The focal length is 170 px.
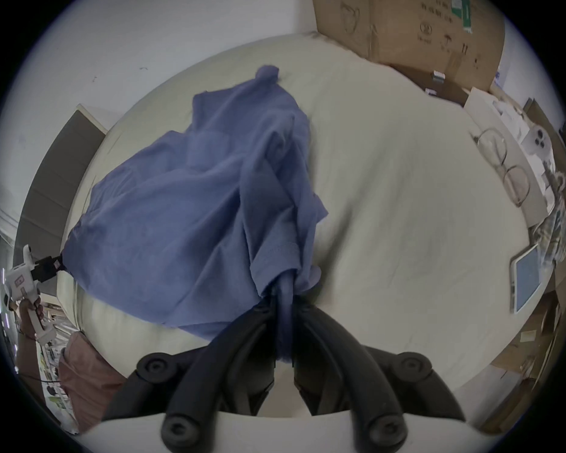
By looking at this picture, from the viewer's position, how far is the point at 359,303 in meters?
0.12

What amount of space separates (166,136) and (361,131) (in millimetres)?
299

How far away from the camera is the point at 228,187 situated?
16.3cm

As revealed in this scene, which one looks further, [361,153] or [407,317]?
[361,153]

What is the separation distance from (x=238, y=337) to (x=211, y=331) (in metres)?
0.09

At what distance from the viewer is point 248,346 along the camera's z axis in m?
0.06

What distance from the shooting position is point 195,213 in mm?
164

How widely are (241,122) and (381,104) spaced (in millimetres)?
203

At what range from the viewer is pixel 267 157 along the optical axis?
151mm

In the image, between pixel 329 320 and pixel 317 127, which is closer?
pixel 329 320

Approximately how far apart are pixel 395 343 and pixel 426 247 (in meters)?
0.09

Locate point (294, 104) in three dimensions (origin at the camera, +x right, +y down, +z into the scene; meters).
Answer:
(0.015, -0.165, 0.196)

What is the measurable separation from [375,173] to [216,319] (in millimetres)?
198

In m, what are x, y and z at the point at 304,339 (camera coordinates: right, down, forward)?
(0.011, 0.056, 0.073)

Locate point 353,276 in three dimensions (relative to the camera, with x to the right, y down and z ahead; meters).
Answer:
(0.057, 0.040, 0.126)

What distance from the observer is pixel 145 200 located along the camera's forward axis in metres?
0.18

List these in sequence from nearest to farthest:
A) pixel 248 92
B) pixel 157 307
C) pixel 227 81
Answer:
pixel 157 307
pixel 248 92
pixel 227 81

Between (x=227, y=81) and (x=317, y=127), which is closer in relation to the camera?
(x=317, y=127)

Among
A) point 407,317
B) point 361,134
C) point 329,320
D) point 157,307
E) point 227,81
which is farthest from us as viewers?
point 227,81

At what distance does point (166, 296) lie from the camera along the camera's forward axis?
0.14m

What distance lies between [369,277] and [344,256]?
28mm

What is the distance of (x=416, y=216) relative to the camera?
0.13 metres

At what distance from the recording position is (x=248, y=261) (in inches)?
5.31
